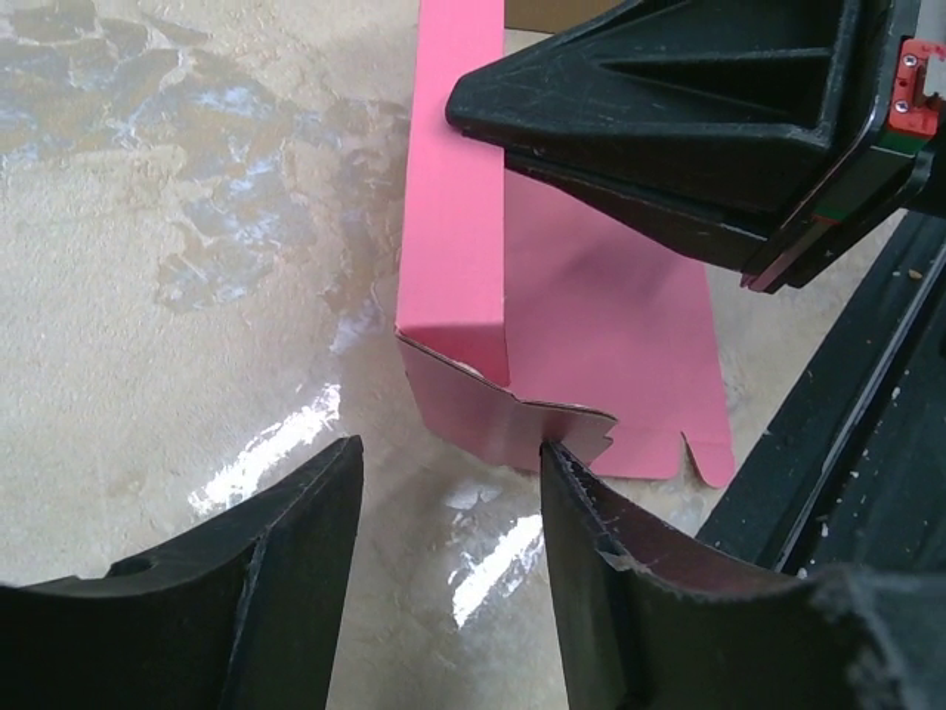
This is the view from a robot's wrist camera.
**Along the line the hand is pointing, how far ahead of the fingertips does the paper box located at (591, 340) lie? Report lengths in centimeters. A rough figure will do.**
around 8 centimeters

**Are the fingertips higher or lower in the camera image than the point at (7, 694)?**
higher

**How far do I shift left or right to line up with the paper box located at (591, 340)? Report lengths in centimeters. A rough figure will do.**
5 centimeters right

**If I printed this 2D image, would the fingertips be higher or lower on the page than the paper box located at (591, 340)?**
lower

